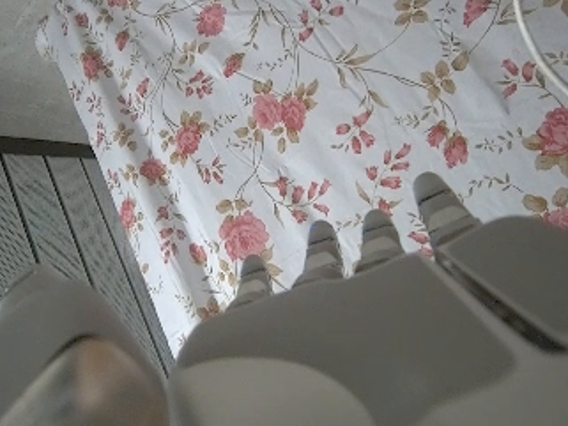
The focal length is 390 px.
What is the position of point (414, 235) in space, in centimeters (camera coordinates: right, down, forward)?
(17.3, 2.7, 58.0)

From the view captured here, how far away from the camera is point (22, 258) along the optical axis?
126.5 cm

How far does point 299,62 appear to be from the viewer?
2.098ft

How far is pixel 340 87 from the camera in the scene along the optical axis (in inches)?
24.26

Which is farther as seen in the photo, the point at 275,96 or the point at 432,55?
the point at 275,96

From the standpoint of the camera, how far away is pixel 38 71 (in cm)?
119.8

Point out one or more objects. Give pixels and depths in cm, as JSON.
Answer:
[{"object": "flowered cloth", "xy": [370, 34], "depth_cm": 60.3}]

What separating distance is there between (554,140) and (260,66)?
41.2 centimetres

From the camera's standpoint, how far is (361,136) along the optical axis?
606 mm

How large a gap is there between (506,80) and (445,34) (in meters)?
0.096

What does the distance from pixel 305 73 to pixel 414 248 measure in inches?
11.55

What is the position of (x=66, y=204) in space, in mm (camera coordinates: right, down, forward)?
(-891, -32, 1486)

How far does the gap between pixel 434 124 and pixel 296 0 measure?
0.286 metres

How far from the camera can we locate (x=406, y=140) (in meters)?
0.586

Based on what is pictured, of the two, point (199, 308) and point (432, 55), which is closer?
point (432, 55)

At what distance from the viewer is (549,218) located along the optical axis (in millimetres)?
536

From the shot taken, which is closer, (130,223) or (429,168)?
(429,168)

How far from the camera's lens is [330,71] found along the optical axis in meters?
0.623
